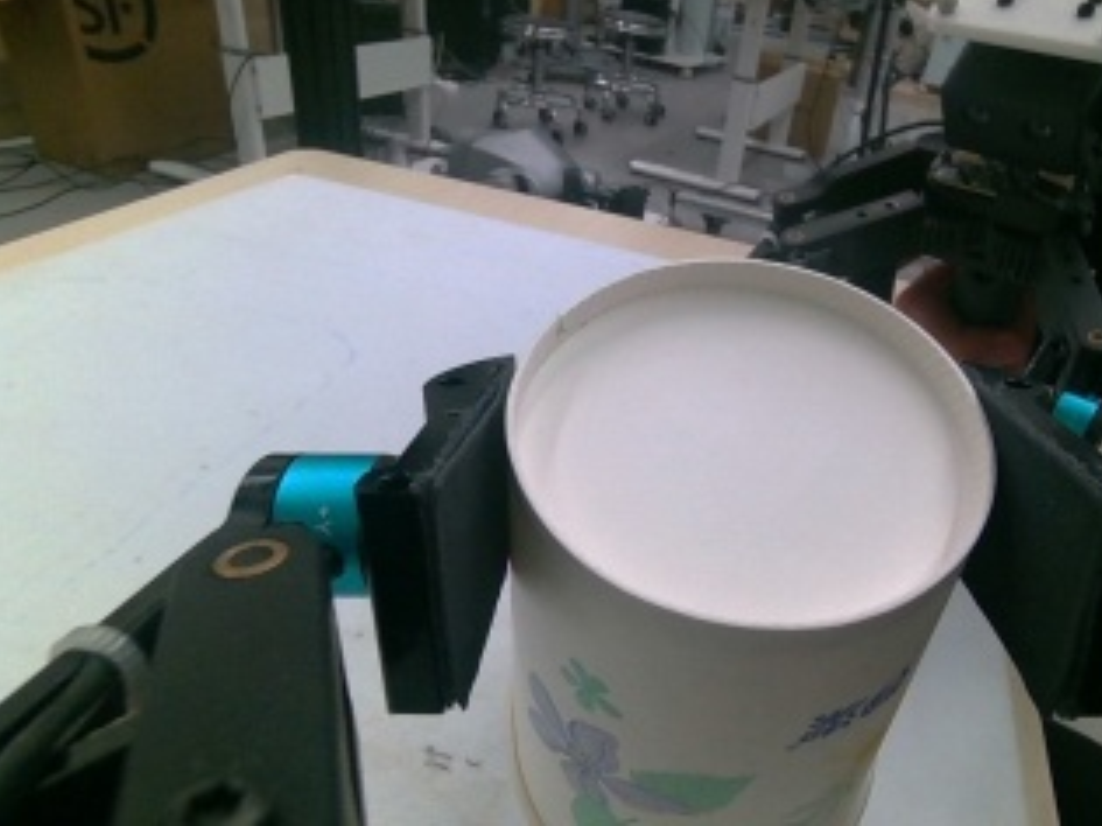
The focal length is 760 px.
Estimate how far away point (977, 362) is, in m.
0.267
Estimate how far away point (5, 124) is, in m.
2.274
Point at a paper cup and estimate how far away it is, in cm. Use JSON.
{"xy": [739, 565], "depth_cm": 8.1}
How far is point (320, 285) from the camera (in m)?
0.429
